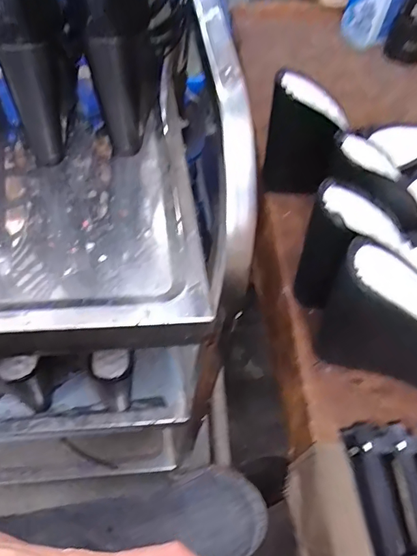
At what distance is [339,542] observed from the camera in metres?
0.355

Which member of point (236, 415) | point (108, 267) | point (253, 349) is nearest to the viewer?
point (108, 267)

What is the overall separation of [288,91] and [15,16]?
26.6cm

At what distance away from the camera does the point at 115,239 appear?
0.476 m

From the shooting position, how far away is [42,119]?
0.496 metres

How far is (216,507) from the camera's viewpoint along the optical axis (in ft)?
1.486

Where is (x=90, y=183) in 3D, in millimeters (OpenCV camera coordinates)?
(-137, -108, 520)

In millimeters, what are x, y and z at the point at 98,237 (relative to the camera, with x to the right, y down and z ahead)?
(-117, -42, 474)

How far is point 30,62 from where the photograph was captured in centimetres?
43.0

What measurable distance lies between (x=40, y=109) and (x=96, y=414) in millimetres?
404

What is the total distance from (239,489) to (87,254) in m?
0.308

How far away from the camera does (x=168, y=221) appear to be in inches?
19.45

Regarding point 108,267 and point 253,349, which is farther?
point 253,349

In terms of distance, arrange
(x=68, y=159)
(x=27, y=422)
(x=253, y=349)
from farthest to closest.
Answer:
1. (x=253, y=349)
2. (x=27, y=422)
3. (x=68, y=159)

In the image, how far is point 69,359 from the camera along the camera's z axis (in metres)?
0.678

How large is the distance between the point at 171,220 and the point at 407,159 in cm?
30.2

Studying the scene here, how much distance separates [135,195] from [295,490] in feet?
1.163

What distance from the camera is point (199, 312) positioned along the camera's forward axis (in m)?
0.421

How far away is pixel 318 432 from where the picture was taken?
0.410 m

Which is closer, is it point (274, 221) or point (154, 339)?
point (154, 339)

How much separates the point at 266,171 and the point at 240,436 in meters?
0.720

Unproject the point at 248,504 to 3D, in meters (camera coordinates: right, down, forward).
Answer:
(0.044, 0.247, 0.474)
